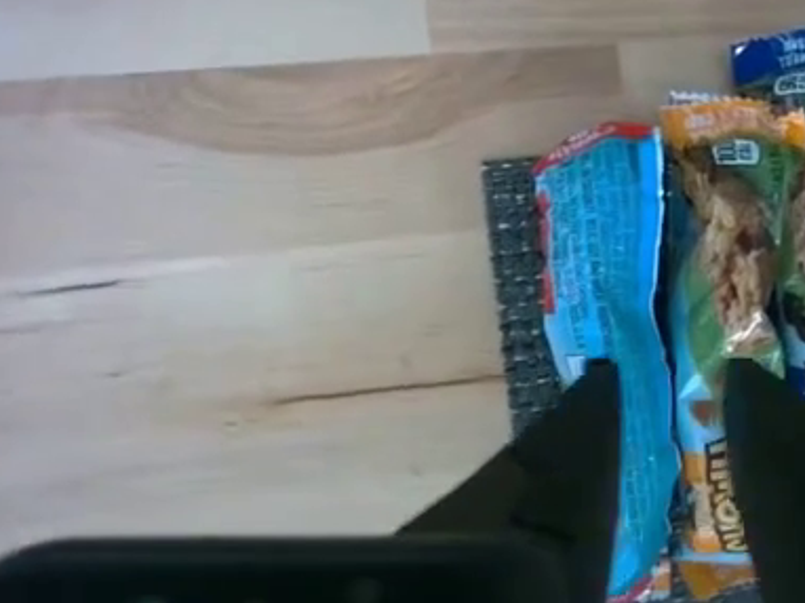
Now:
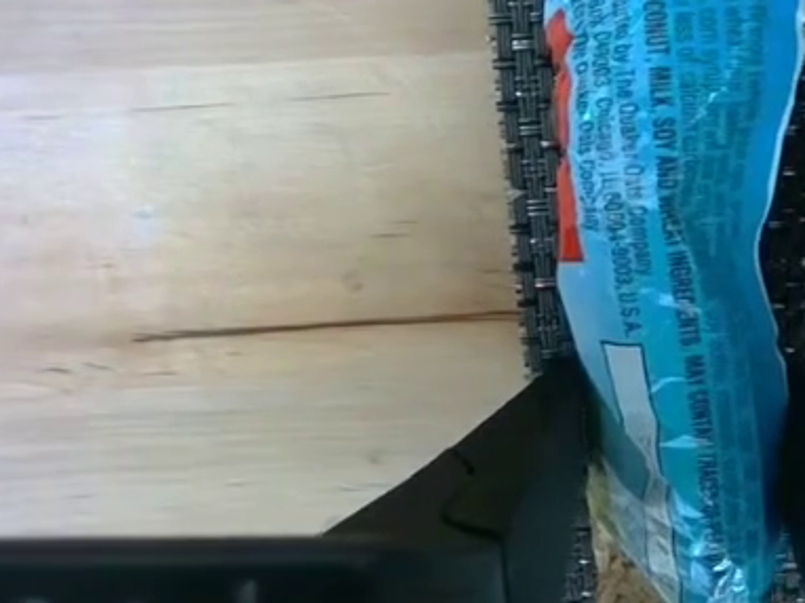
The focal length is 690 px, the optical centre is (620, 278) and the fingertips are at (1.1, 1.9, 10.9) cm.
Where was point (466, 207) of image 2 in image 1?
[472, 317]
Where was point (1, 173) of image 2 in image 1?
[207, 310]
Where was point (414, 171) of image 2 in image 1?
[441, 298]
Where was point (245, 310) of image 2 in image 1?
[344, 381]
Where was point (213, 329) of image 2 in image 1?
[324, 394]
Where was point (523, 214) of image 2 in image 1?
[506, 318]
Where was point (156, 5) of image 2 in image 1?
[302, 215]
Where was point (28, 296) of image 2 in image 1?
[217, 379]
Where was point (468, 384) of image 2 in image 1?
[473, 421]
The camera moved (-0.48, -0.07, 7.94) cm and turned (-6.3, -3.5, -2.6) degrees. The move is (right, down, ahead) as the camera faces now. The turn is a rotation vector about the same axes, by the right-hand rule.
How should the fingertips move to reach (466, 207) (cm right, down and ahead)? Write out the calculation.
Match in image 1: (472, 317)
Lens distortion: small
Corrected for the turn = (472, 317) rotated by (6.3, 3.5, 2.6) degrees = (516, 235)
Disparity in x = 516 - 466 = 50 px
Pixels from centre = 516 - 620 = -104 px
Depth = (focal length · move right - pixels from centre · move ahead) / disparity = (690 · (-0.48) - (-104) · 7.94) / 50 = (-331.2 - (-825.76)) / 50 = 494.56 / 50 = 9.9 cm
Right of the camera = (x - centre x) · depth / focal length = (466 - 620) · 9.9 / 690 = -2.2 cm
Down from the camera = (y - centre y) · depth / focal length = (207 - 278) · 9.9 / 690 = -1.0 cm
Offset = (right, down, depth) - fingertips = (-2.2, -1.0, 9.9) - (1.1, 1.9, 10.9) = (-3.3, -2.9, -1.0) cm
Between the fingers? no
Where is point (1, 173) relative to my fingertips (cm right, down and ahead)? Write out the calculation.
Match in image 1: (207, 310)
Lens distortion: small
Corrected for the turn = (207, 310) rotated by (6.3, 3.5, 2.6) degrees = (262, 217)
Disparity in x = 262 - 1 = 261 px
Pixels from centre = 262 - 620 = -358 px
Depth = (focal length · move right - pixels from centre · move ahead) / disparity = (690 · (-0.48) - (-358) · 7.94) / 261 = (-331.2 - (-2842.52)) / 261 = 2511.32 / 261 = 9.6 cm
Right of the camera ≈ -8.8 cm
Down from the camera ≈ -1.5 cm
Offset = (right, down, depth) - fingertips = (-8.8, -1.5, 9.6) - (1.1, 1.9, 10.9) = (-9.9, -3.4, -1.3) cm
Between the fingers? no
